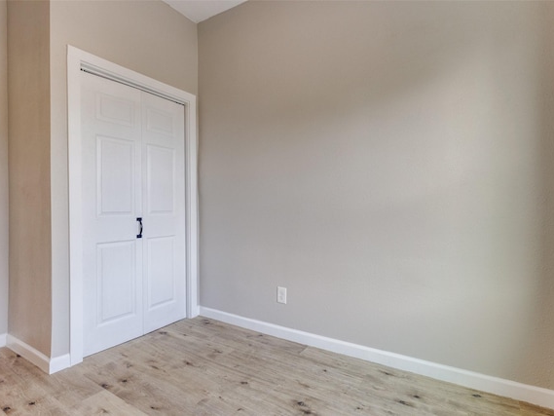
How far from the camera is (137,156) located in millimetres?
2331

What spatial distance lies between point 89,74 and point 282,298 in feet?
7.18

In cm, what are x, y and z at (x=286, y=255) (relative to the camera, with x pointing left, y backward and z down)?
(-8, -234, 38)

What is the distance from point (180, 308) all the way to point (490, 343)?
2368 mm

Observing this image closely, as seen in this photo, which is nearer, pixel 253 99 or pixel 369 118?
pixel 369 118

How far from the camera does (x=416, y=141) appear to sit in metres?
1.86

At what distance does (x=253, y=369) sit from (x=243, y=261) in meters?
0.89

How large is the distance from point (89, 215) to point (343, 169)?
182 centimetres

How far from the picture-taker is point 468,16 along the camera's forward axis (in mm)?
1705

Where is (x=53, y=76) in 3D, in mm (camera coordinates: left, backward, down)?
(1429, -1829, -838)

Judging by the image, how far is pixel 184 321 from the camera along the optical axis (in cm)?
270

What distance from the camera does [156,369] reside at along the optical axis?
1.89 metres

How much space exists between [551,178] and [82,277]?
2.85 m

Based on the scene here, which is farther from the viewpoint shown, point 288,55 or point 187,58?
point 187,58

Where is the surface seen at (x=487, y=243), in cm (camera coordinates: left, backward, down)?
(-119, -169, 20)

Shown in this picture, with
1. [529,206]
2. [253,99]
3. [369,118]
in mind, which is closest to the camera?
[529,206]

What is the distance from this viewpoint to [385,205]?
6.43ft

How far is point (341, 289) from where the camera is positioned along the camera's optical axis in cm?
212

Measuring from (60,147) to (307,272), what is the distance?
190cm

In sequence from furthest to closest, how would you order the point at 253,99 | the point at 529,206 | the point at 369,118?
the point at 253,99 > the point at 369,118 > the point at 529,206

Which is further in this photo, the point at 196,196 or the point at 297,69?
the point at 196,196

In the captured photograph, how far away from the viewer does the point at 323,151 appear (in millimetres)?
2164

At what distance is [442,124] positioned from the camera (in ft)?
5.85
